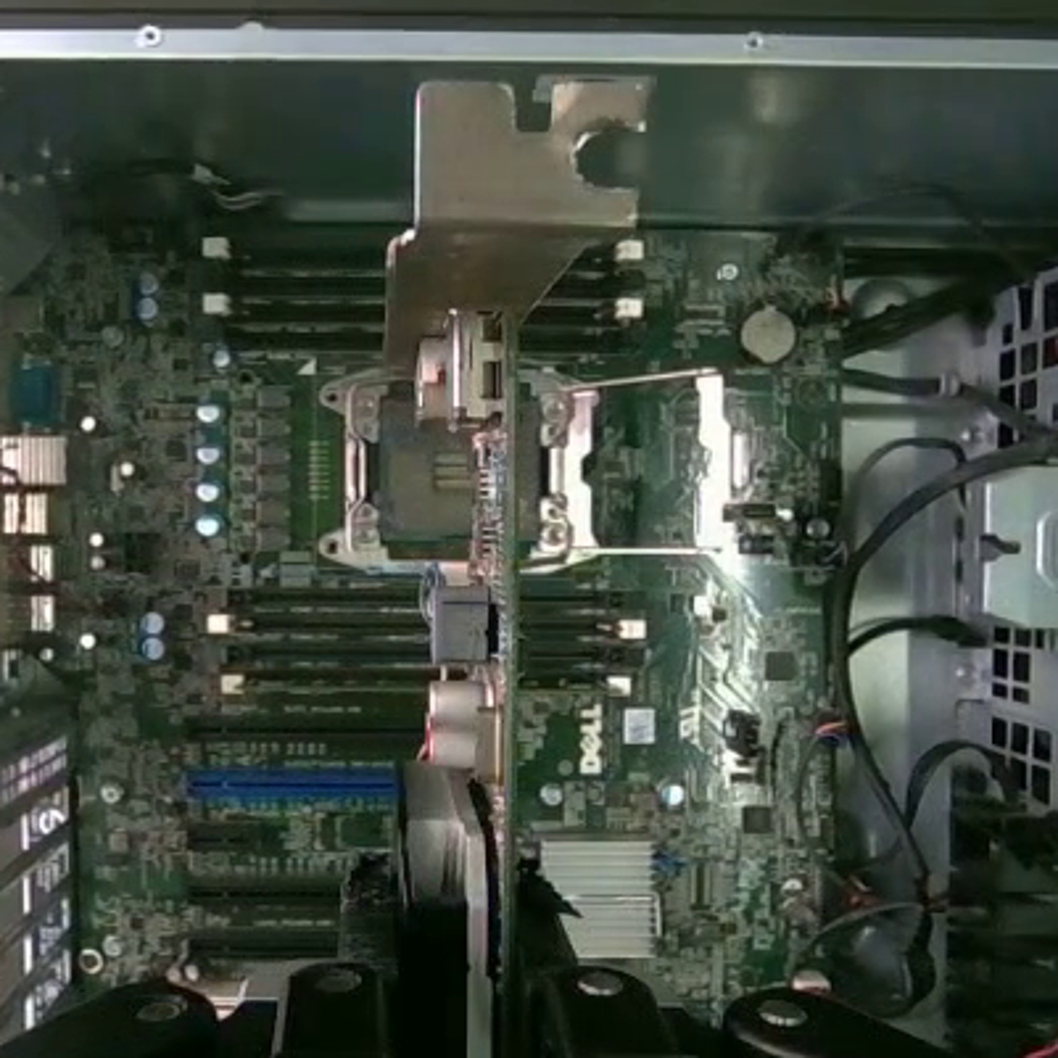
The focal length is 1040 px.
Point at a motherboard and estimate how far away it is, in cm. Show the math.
Position in the image: (249, 550)
Edge pixels: (42, 606), (818, 618)
Size in the image = √((818 - 42)² + (618 - 606)²) = 776 px
True size ≈ 28.5 cm
Distance from the camera = focal length · true size / size in the image = 1040 · 28.5 / 776 = 38.2 cm
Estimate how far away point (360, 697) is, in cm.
38.6
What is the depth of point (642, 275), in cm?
36.9
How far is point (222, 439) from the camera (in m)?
0.384
